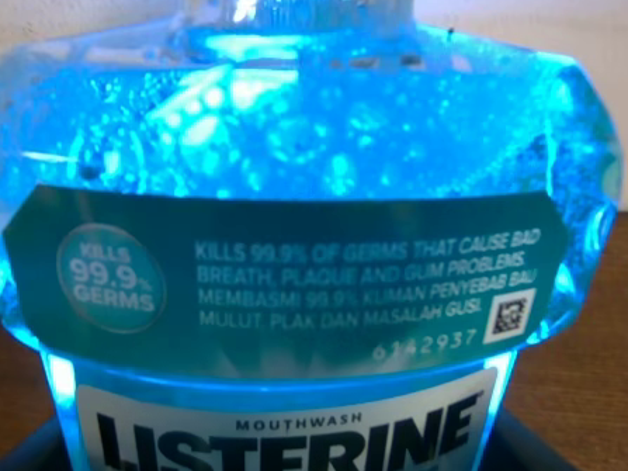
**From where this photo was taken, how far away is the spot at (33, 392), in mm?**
The depth is 228 millimeters.

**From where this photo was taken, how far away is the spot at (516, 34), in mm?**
The depth is 168 millimeters.

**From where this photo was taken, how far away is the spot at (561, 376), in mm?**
The depth is 208 millimeters.

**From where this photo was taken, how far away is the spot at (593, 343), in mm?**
The depth is 213 millimeters.

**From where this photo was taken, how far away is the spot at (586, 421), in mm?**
The depth is 198 millimeters.

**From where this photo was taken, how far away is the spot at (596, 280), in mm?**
The depth is 227 millimeters.

